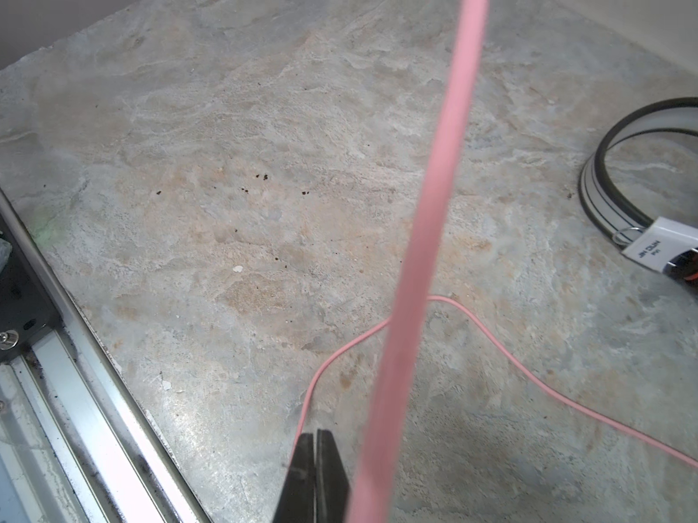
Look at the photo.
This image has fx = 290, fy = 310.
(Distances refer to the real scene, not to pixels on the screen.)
Any idea how far the spot at pixel <268, 340> is from the spot at pixel <474, 412>?
roughly 7.0 inches
Which is more close to camera, the spot at pixel <337, 183> or the spot at pixel <446, 500>?
the spot at pixel <446, 500>
From this vantage point, how far off is the spot at pixel <607, 473>?
roughly 9.4 inches
What depth would a depth sensor at the camera report for the spot at pixel <33, 279>?
roughly 9.2 inches
what is distance of the spot at pixel <536, 477> to the camera
roughly 9.1 inches
What's the depth of the spot at pixel <268, 340> in this frame?
roughly 9.7 inches
How far does the spot at pixel <474, 412> lie from the point of view of this shot?
roughly 9.6 inches
